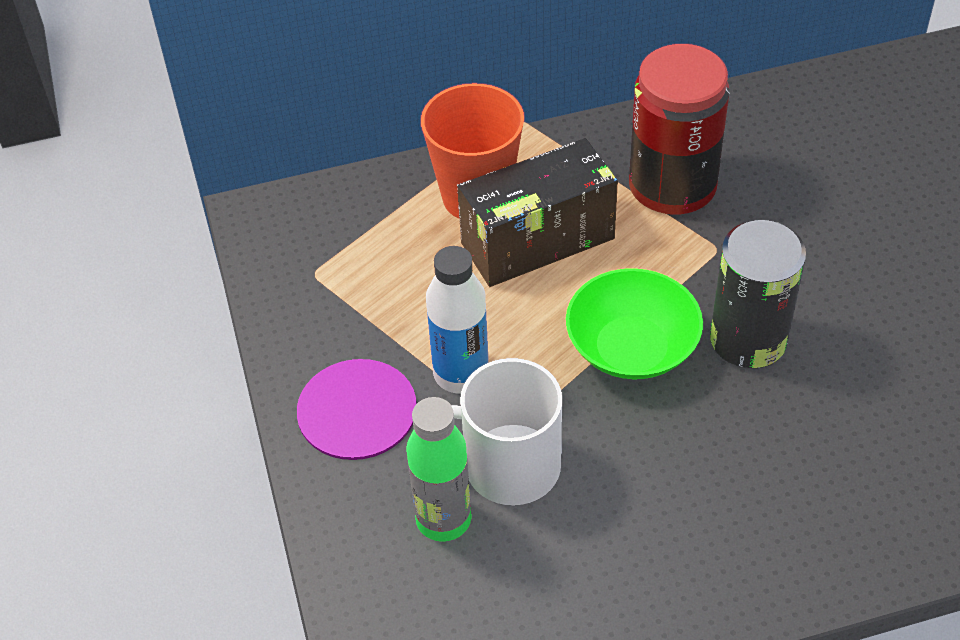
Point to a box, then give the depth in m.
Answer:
(537, 211), 1.274 m

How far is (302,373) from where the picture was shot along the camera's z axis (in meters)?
1.27

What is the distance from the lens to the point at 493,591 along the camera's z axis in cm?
113.3

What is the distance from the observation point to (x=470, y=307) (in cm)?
117.0

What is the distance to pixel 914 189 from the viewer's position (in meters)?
1.38

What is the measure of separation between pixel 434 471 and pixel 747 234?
324mm

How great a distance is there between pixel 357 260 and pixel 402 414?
0.593 feet

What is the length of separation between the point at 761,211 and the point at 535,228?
0.23m

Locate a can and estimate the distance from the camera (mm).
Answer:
(756, 293), 1175 mm

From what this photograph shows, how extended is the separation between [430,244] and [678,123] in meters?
0.25

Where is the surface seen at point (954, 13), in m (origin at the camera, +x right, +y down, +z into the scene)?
(0.894, -0.577, 2.786)

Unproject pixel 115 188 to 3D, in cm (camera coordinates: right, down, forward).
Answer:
(-63.4, -22.9, 257.5)

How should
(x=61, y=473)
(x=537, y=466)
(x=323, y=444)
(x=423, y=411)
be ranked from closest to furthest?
(x=423, y=411)
(x=537, y=466)
(x=323, y=444)
(x=61, y=473)

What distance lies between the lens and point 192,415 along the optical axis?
2267 millimetres

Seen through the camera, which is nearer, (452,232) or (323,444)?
(323,444)

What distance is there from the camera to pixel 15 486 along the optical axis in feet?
7.21

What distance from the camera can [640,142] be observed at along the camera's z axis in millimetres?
1318

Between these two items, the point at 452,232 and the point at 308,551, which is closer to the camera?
the point at 308,551

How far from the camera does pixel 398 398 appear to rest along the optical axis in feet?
4.08
